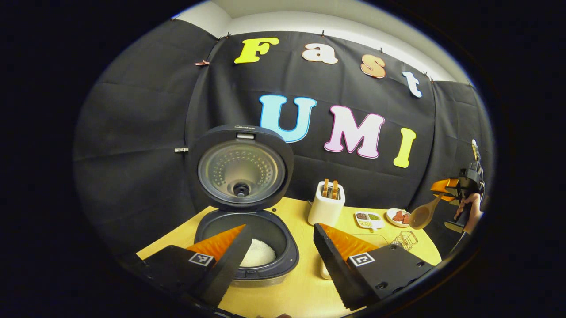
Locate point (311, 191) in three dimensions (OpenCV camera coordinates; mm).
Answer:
(178, 200, 834)

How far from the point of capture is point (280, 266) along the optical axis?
205 mm

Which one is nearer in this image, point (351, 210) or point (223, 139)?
point (223, 139)

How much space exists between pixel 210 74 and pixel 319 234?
1149 mm

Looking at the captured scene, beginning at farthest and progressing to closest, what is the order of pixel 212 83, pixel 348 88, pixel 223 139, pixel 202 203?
1. pixel 202 203
2. pixel 212 83
3. pixel 348 88
4. pixel 223 139

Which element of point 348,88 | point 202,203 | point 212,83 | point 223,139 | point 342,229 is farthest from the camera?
point 202,203

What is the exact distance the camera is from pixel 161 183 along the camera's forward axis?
0.61 m

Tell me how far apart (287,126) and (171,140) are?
2.386 feet

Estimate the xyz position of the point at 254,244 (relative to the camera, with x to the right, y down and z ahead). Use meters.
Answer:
(-0.082, 0.278, 0.350)

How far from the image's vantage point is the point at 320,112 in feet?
2.43

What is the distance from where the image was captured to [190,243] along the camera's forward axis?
1.060 ft

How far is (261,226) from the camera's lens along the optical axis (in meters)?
0.36

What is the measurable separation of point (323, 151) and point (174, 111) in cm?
96.0

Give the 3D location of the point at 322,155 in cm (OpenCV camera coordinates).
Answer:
(23.2, -4.8, 79.0)

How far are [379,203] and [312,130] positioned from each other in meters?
0.72

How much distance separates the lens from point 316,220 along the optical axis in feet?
1.77

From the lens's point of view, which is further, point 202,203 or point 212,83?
point 202,203

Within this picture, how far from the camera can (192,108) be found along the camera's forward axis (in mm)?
760

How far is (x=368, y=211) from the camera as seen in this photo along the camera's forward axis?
0.67 m

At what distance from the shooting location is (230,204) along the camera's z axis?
1.164ft

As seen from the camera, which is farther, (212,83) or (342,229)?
(212,83)

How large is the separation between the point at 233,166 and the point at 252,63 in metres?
0.88

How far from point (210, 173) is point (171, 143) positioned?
0.66 m
